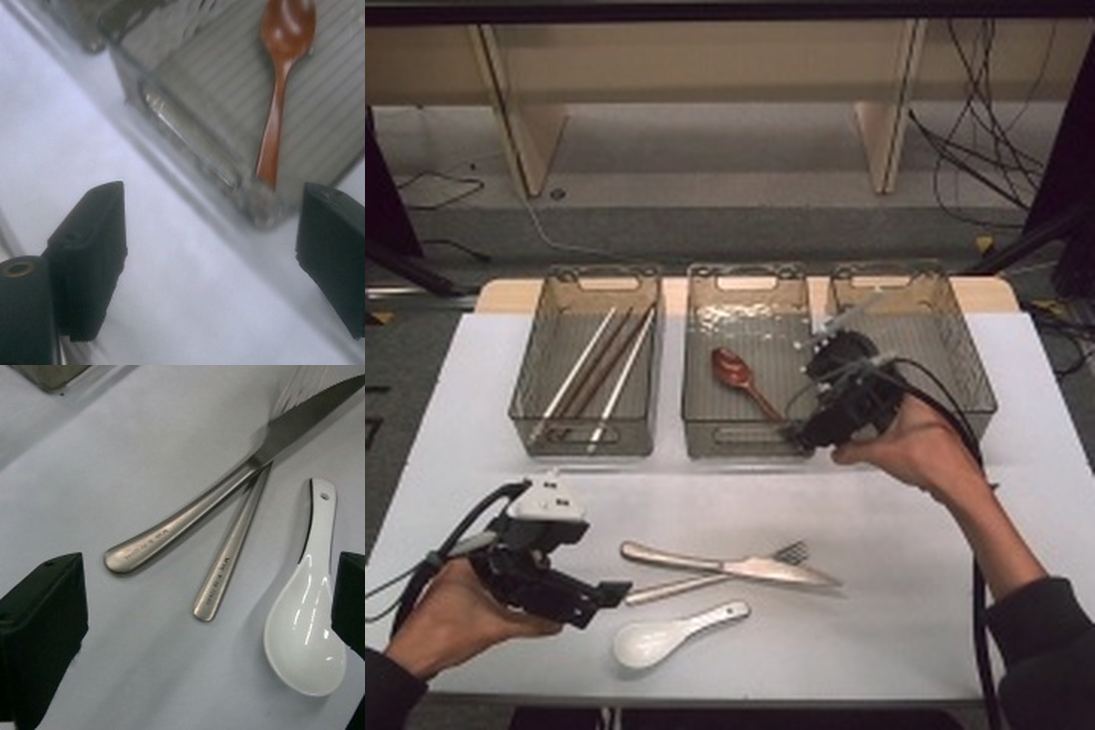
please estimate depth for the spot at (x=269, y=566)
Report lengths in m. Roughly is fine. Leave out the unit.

0.19

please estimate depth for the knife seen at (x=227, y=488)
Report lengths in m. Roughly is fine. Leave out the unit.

0.21

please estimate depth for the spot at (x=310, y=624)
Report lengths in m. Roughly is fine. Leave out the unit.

0.17

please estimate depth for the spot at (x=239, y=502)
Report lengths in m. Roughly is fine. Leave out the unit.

0.21

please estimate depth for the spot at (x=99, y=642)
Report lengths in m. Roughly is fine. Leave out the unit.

0.17

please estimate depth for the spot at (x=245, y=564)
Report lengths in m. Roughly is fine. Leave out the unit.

0.19

